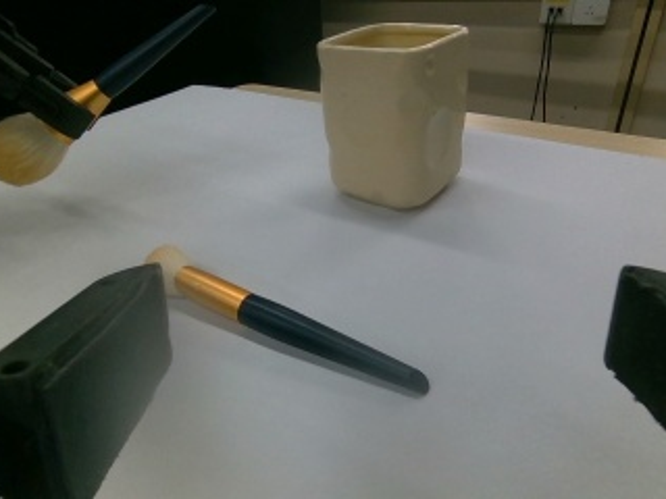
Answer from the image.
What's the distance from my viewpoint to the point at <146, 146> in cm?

48.1 cm

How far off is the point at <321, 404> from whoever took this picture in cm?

19.3 cm

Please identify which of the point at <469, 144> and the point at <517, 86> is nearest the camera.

the point at <469, 144>

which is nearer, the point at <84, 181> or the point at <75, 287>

the point at <75, 287>

